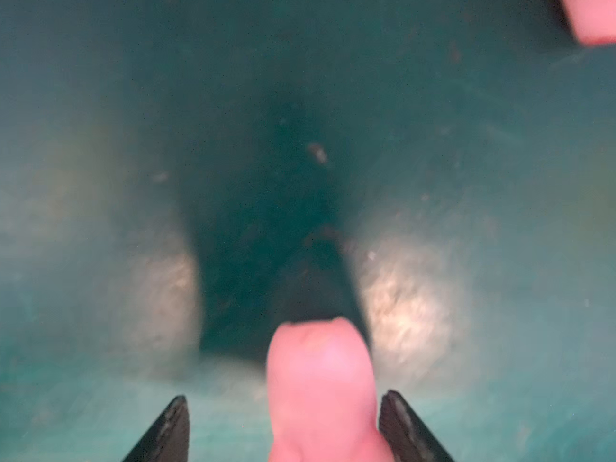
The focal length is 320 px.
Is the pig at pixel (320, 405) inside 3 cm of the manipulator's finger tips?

yes

